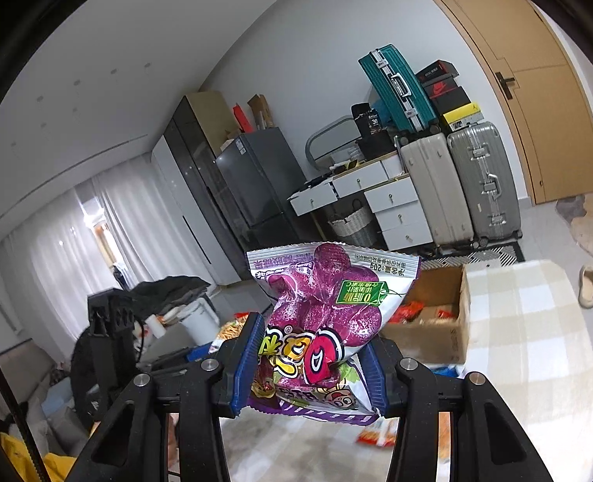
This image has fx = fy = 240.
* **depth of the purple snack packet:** 0.1 metres
